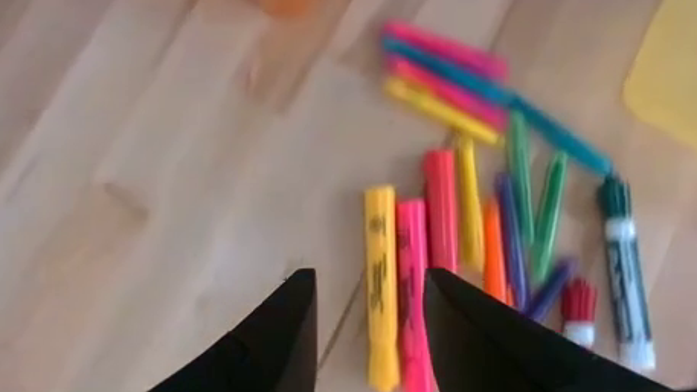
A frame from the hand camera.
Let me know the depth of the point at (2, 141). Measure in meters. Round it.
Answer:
0.29m
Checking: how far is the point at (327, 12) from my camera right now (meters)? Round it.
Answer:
0.33m
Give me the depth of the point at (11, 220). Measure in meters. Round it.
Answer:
0.28m
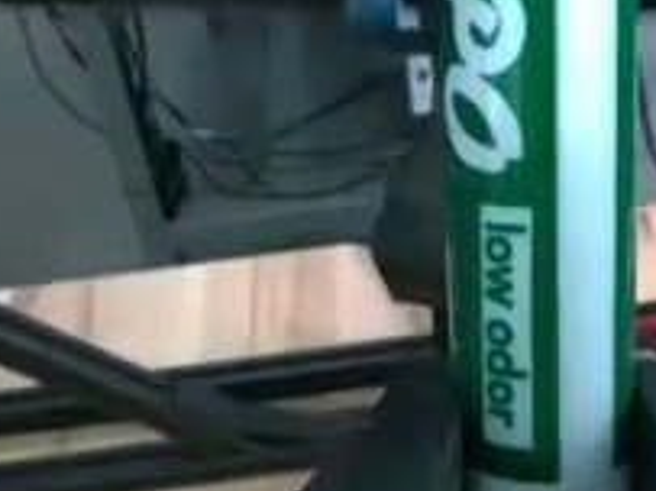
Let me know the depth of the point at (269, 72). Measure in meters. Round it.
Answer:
2.21m
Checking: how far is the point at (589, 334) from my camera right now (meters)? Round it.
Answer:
0.09m
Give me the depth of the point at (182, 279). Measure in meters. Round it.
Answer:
0.72m
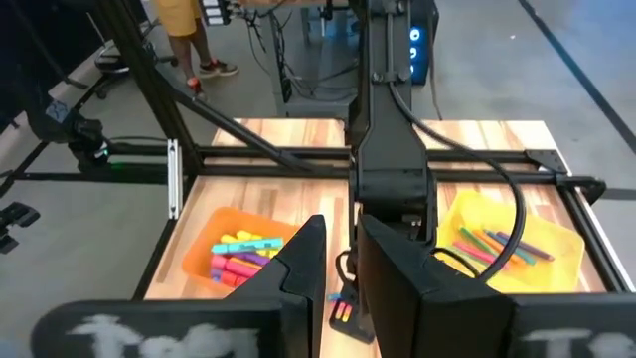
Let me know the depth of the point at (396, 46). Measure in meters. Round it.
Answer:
0.29m
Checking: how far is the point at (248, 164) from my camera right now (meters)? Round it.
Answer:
0.70m
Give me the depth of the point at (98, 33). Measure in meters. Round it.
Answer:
2.71m
